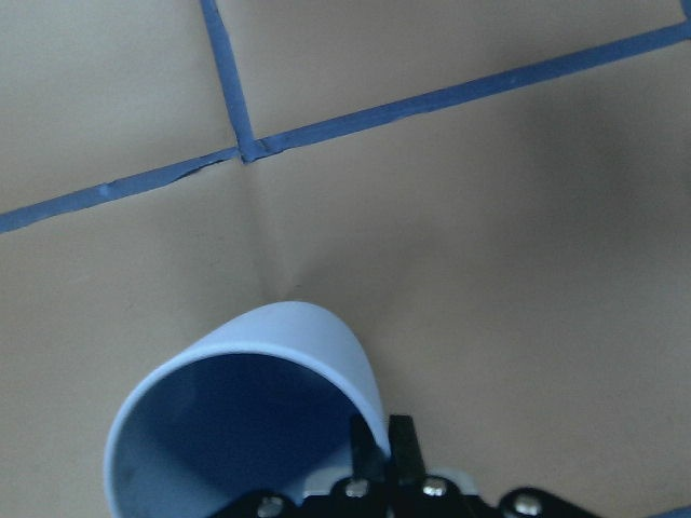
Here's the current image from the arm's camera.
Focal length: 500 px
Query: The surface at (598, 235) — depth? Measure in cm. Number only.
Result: 25.4
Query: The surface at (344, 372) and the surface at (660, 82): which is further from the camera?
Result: surface at (660, 82)
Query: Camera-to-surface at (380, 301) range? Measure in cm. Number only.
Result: 25.6
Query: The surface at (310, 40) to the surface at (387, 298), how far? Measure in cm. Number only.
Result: 14.0
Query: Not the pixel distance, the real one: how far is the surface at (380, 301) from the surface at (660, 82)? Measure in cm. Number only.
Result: 18.2
